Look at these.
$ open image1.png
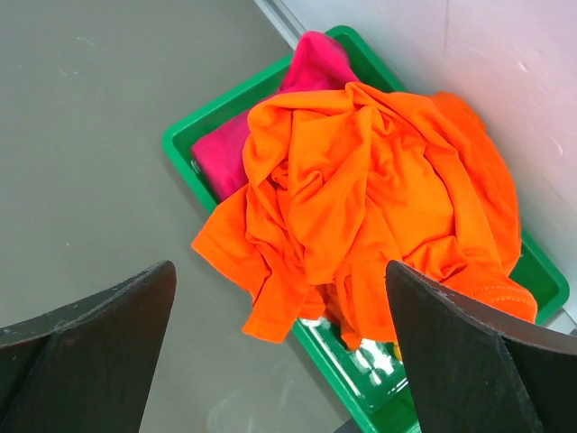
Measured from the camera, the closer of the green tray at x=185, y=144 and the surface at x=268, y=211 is the surface at x=268, y=211.
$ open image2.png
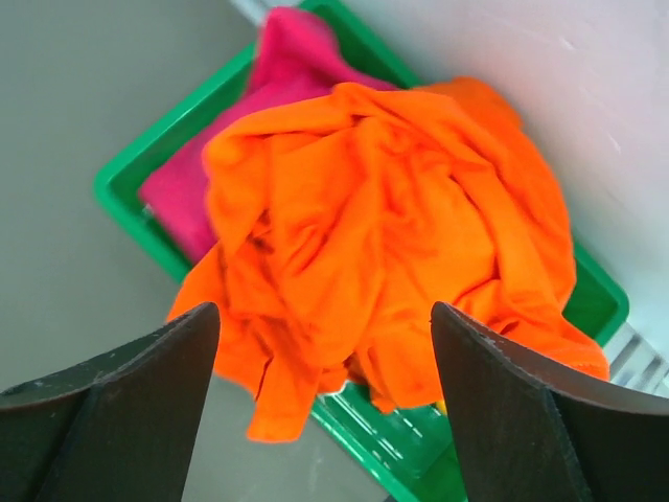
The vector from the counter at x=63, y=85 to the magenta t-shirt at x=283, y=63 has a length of 20 centimetres.
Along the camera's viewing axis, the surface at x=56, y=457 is 6 centimetres out.
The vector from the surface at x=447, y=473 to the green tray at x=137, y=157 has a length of 36 centimetres.
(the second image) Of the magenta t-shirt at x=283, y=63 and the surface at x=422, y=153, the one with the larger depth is the magenta t-shirt at x=283, y=63.
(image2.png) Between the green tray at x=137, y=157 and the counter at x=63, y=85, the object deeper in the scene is the counter.
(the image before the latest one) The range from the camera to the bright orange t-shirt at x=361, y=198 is 26 centimetres.
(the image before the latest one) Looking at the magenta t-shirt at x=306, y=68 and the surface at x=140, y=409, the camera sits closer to the surface at x=140, y=409.
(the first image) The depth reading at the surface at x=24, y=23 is 44 centimetres.
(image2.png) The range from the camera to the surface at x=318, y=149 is 24 centimetres.
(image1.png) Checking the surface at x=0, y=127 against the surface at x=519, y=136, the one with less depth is the surface at x=519, y=136.
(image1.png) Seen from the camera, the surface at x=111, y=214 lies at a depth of 40 centimetres.
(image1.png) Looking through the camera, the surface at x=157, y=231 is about 39 centimetres away.
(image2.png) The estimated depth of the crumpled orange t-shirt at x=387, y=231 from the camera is 23 centimetres.
